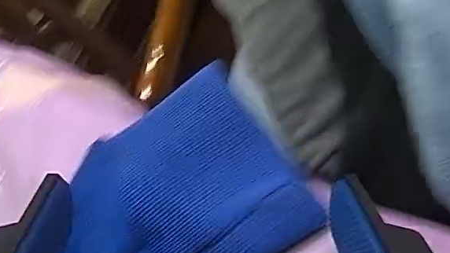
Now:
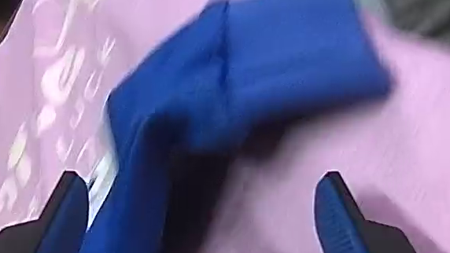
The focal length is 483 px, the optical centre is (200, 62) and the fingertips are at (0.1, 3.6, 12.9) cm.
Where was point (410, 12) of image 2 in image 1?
[293, 111]
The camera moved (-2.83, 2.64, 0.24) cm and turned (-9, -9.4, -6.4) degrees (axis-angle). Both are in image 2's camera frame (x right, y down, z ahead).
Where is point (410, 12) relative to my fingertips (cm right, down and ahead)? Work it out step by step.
Same point in image 1: (293, 111)
Lens distortion: too large to triangulate
Estimated depth ≈ 29.5 cm
Right of the camera ≈ 13.8 cm
Down from the camera ≈ -3.3 cm
Offset = (right, down, depth) - fingertips = (13.8, -3.3, 29.5) - (0.1, 3.6, 12.9) = (13.7, -6.9, 16.6) cm
Between the fingers? no
